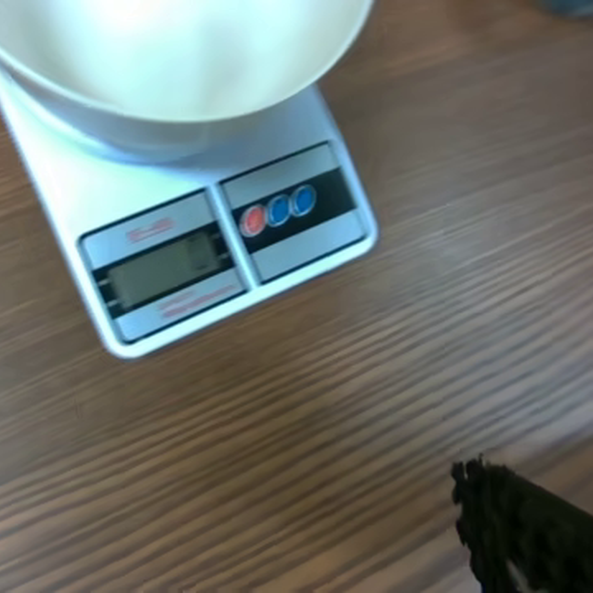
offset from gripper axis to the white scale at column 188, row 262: 16 millimetres to the left, then 26 millimetres down
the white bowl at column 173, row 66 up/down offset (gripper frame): 59 millimetres up
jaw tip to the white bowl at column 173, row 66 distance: 212 millimetres
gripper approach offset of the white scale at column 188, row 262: 168 millimetres
